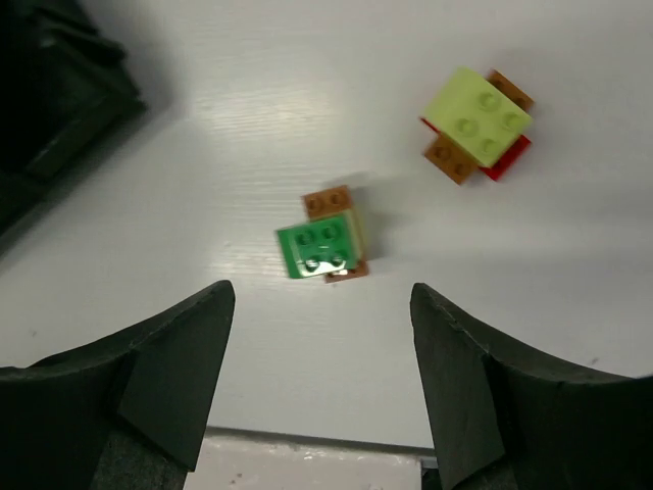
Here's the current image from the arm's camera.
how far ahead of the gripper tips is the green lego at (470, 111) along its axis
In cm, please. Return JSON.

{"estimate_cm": 10.9}

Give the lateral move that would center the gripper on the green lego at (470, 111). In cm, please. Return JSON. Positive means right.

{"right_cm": 7.7}

